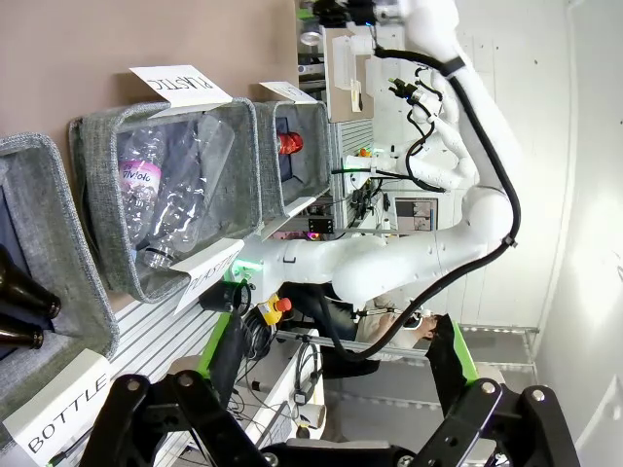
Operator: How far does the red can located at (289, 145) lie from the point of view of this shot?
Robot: 2.6 feet
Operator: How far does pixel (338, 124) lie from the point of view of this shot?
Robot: 6.1 feet
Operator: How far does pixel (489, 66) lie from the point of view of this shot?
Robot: 9.4 feet
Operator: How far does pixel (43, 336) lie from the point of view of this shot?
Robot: 0.9 feet
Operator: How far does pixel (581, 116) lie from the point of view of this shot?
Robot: 8.6 feet
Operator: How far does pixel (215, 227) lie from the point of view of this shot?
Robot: 1.9 feet
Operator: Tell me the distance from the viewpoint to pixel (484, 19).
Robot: 9.0 feet
